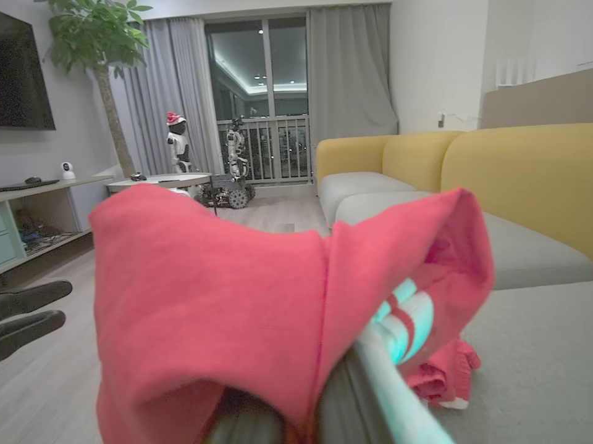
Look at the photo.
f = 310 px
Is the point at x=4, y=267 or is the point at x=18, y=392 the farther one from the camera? the point at x=4, y=267
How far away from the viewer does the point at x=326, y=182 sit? 2.53 metres
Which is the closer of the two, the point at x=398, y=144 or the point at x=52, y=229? the point at x=52, y=229
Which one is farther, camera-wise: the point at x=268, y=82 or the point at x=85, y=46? the point at x=268, y=82
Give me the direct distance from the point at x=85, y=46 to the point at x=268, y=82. 1.97 metres
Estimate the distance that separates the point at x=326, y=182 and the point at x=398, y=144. 0.64 metres
